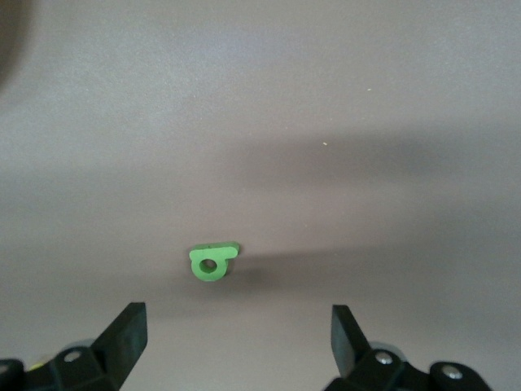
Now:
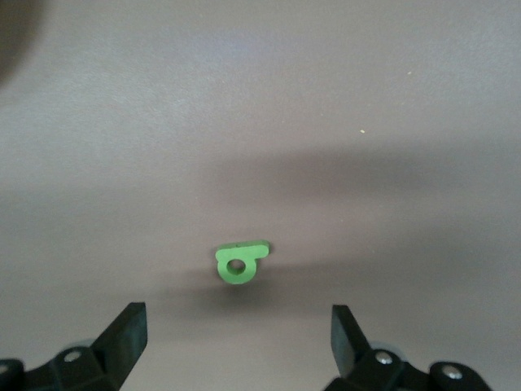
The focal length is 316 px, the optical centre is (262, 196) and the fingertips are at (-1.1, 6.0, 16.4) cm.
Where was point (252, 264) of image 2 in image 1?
[222, 264]
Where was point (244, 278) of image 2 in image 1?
[216, 277]
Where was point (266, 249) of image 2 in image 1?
[235, 251]
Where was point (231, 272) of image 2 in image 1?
[204, 270]
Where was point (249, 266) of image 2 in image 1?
[220, 266]
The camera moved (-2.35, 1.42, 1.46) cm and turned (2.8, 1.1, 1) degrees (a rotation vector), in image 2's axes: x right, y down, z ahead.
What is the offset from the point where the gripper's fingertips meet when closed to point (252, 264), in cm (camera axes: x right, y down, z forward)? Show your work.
In image 1: (222, 264)
Lens distortion: small
With the camera's turn undone = (222, 264) rotated by (-2.8, -1.1, -1) degrees = (217, 281)
Shift in x = 217 - 252 = -35 px
Pixels from centre = 217 - 262 = -45 px
Depth = (focal length * move right - pixels from centre * move ahead) / shift = (316 * (-2.35) - (-45) * 1.46) / (-35) = (-742.6 - (-65.7)) / (-35) = -676.9 / (-35) = 19.3 cm
Right of the camera = (x - centre x) * depth / focal length = (252 - 262) * 19.3 / 316 = -0.6 cm
Down from the camera = (y - centre y) * depth / focal length = (264 - 196) * 19.3 / 316 = 4.2 cm
Offset = (right, down, depth) - fingertips = (-0.6, 4.2, 19.3) - (-1.1, 6.0, 16.4) = (0.5, -1.8, 2.9) cm
Between the fingers? no
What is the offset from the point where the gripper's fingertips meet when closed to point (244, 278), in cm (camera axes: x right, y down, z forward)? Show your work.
In image 1: (216, 277)
Lens distortion: small
With the camera's turn undone = (216, 277) rotated by (-2.8, -1.1, -1) degrees = (211, 295)
Shift in x = 211 - 244 = -33 px
Pixels from centre = 211 - 262 = -51 px
Depth = (focal length * move right - pixels from centre * move ahead) / shift = (316 * (-2.35) - (-51) * 1.46) / (-33) = (-742.6 - (-74.46)) / (-33) = -668.14 / (-33) = 20.2 cm
Right of the camera = (x - centre x) * depth / focal length = (244 - 262) * 20.2 / 316 = -1.2 cm
Down from the camera = (y - centre y) * depth / focal length = (278 - 196) * 20.2 / 316 = 5.2 cm
Offset = (right, down, depth) - fingertips = (-1.2, 5.2, 20.2) - (-1.1, 6.0, 16.4) = (-0.1, -0.8, 3.8) cm
Between the fingers? no
